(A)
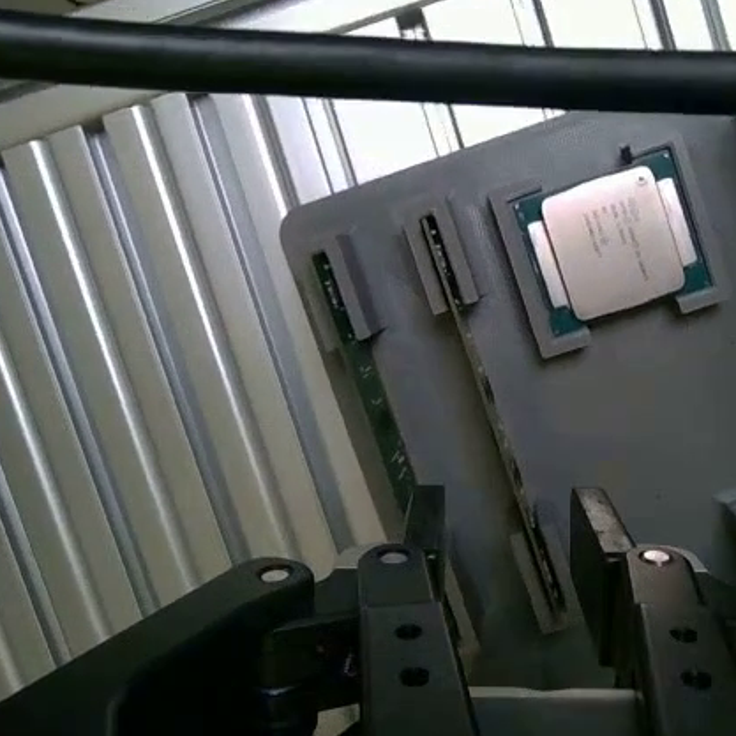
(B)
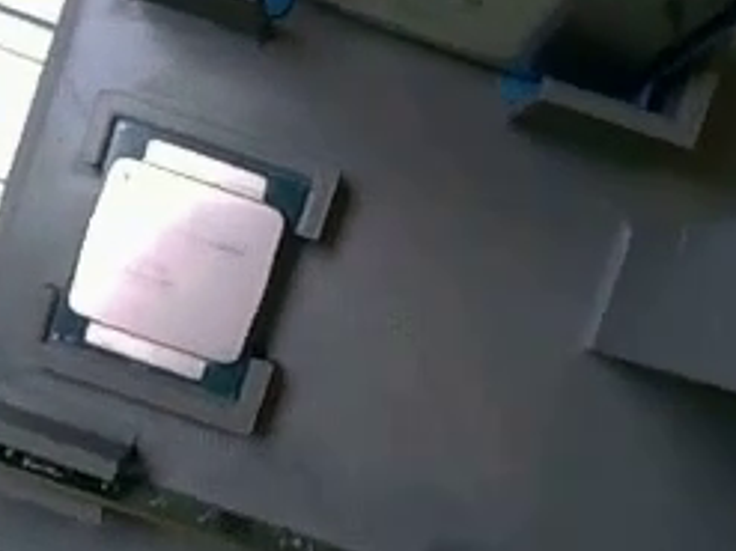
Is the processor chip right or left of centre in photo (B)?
Left

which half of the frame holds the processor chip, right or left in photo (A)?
Right

